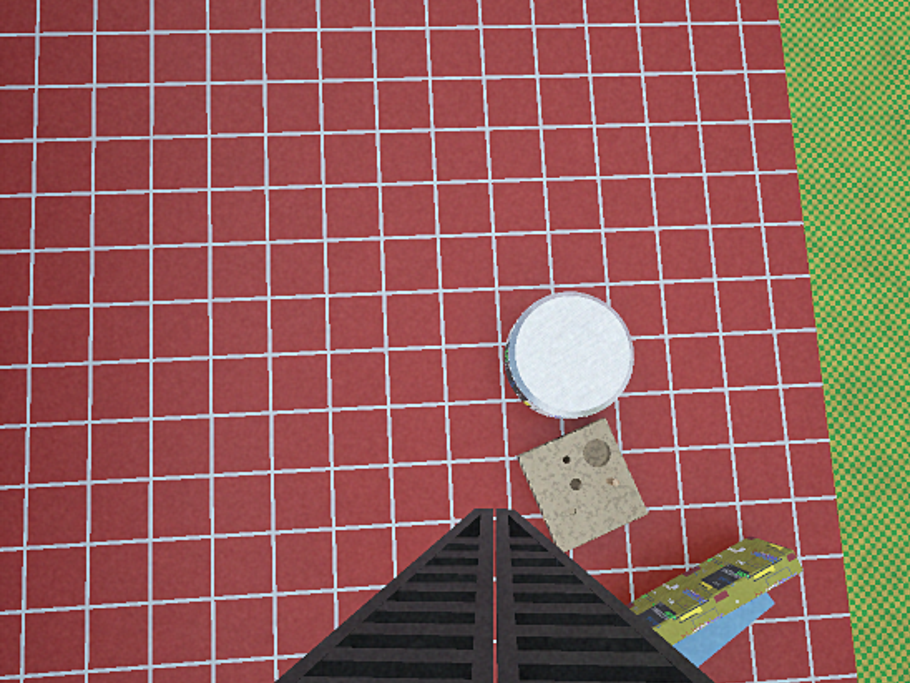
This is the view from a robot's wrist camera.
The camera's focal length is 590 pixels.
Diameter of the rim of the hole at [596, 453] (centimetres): 1.9 centimetres
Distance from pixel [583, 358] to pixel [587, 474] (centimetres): 8.1 centimetres
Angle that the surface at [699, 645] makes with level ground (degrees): 0°
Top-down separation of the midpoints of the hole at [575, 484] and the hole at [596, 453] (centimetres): 2.6 centimetres
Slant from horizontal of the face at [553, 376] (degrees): 0°
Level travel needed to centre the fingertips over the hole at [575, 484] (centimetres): 8.2 centimetres
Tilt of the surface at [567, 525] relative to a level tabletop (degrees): 0°
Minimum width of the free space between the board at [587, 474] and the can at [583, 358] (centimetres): 0.7 centimetres
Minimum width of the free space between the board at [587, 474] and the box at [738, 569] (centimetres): 5.0 centimetres
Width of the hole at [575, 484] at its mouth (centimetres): 0.8 centimetres
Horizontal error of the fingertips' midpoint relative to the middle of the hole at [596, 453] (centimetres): 9.8 centimetres
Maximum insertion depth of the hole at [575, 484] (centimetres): 0.7 centimetres
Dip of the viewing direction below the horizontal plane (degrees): 81°
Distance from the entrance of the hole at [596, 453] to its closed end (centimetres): 0.8 centimetres
